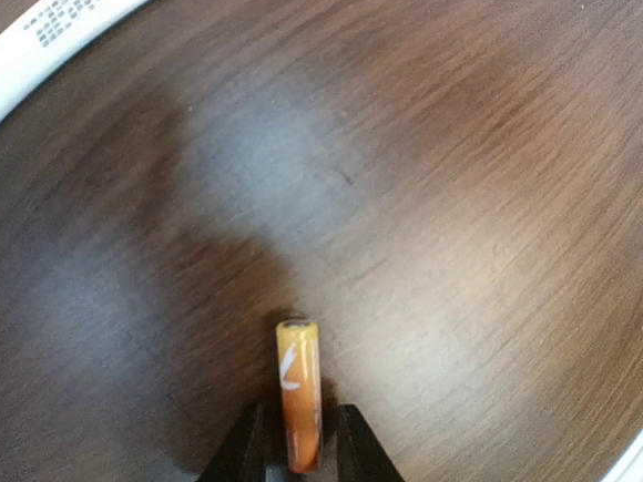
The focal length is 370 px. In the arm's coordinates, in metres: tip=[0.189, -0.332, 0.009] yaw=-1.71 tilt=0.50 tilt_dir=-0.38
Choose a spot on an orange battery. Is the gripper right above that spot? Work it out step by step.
Orange battery: at (296, 335)
Going straight down, the gripper lands at: (301, 420)
Gap right in the image ~ -0.003 m
Gap up in the image ~ 0.027 m
Image right, in the arm's axes = (cos(yaw), sin(yaw)) = (cos(-1.71), sin(-1.71)) = (-0.139, -0.990)
Image up, in the arm's axes = (-sin(yaw), cos(yaw)) = (0.990, -0.139)
Move = gap right * image right + gap up * image up = -0.003 * (-0.139, -0.990) + 0.027 * (0.990, -0.139) = (0.027, -0.001) m
Target = tip + move = (0.189, -0.332) + (0.027, -0.001) = (0.216, -0.333) m
Length of the move = sqrt(0.027**2 + (-0.001)**2) = 0.027 m
Lined up (within 0.02 m)? 0.027 >= 0.02, so no
